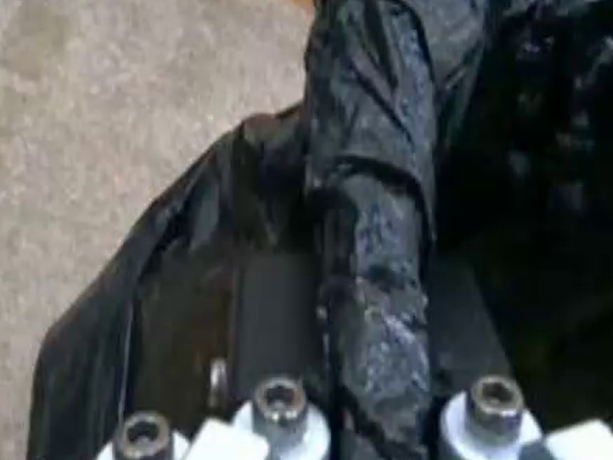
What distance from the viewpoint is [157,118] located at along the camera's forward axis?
592 mm

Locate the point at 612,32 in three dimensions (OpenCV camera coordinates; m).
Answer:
(0.079, -0.038, 0.182)

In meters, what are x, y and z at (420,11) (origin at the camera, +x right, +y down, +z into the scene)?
(0.020, -0.029, 0.124)

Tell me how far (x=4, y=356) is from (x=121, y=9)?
303 millimetres

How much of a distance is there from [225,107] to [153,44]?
0.261 ft

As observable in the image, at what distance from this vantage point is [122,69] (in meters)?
0.599

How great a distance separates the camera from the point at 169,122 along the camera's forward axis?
1.957ft

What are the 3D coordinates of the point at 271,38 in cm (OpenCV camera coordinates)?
(-3.8, -15.3, 73.5)

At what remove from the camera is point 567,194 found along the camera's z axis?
0.204 meters

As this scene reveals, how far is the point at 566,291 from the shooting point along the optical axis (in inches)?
8.64

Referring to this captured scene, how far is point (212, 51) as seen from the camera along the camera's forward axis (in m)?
0.675

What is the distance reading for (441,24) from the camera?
126 millimetres

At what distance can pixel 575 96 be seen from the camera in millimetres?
188

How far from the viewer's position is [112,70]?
1.946 ft
